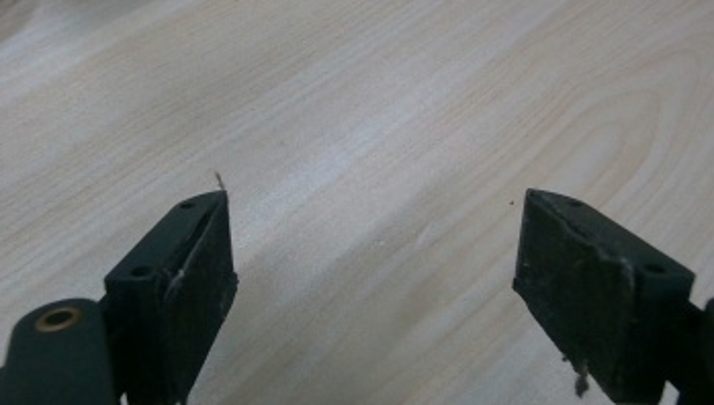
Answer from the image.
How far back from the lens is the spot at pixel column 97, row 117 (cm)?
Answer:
13.1
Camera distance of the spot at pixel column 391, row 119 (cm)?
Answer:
14.5
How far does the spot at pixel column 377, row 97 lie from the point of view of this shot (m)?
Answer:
0.148
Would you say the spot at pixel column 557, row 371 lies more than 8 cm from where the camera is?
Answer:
Yes.
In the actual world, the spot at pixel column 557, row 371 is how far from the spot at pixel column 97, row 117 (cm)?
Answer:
15.2
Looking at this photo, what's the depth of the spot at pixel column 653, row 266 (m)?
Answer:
0.068
